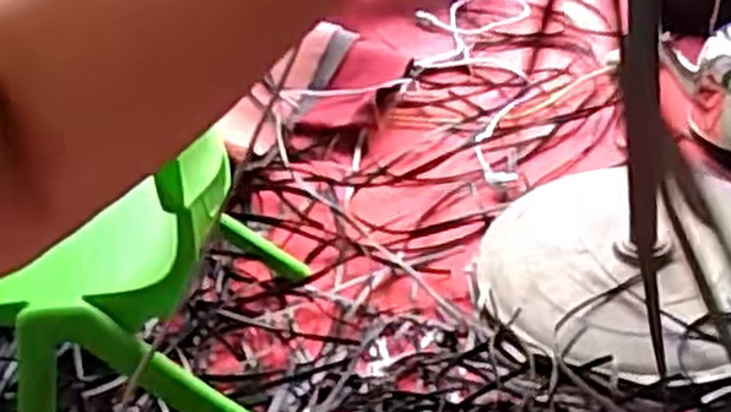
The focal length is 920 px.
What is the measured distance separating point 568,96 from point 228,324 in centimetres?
75.7

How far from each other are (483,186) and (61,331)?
742mm

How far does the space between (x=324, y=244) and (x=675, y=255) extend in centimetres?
50.8

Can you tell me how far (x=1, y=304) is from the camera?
3.095ft

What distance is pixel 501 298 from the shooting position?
1.203 m

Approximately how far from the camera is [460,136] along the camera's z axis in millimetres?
1585

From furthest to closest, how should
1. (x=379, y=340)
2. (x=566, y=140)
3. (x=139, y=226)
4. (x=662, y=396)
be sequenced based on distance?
(x=566, y=140) > (x=379, y=340) > (x=662, y=396) > (x=139, y=226)

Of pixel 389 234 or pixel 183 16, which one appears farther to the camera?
pixel 389 234

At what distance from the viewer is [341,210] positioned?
1471 millimetres

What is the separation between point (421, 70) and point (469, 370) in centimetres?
78.6

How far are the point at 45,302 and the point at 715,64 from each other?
3.361 feet

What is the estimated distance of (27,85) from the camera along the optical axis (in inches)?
14.62

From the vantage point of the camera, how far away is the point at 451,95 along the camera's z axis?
169.3 centimetres

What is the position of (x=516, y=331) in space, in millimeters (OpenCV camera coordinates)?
(190, 158, 1143)

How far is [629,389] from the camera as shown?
104.1 centimetres

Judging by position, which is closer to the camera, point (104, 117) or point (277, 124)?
point (104, 117)

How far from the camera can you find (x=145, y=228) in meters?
0.907

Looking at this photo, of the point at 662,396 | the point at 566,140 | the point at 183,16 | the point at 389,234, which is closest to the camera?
the point at 183,16

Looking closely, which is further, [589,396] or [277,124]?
[277,124]

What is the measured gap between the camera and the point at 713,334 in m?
1.089

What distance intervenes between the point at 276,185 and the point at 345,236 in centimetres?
18.6

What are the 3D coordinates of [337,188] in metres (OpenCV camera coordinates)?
(-0.045, -0.029, 1.491)

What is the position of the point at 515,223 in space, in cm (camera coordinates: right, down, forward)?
(21.6, 2.6, 131.6)
